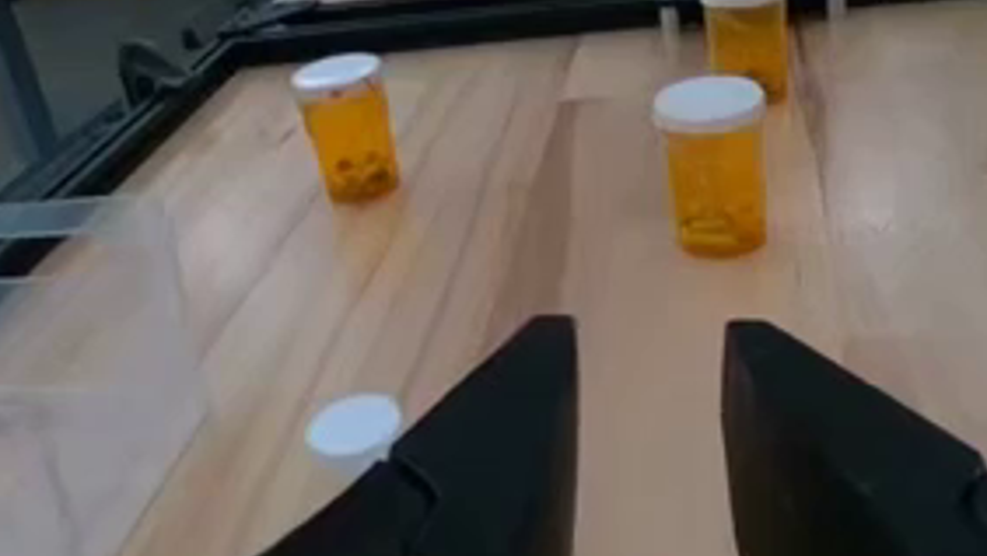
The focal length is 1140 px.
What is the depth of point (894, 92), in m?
0.61
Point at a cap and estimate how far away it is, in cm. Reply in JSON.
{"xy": [341, 71], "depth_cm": 56.5}
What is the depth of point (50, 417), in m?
0.43
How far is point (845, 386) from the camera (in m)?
0.09
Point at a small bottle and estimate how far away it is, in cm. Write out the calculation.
Pixel: (708, 110)
Edge pixels: (710, 78), (710, 257)
Apparent size = 257 - 78 = 179 px
Real size ≈ 7.5 cm
Distance = focal length * real size / apparent size = 1140 * 7.5 / 179 = 47.8 cm
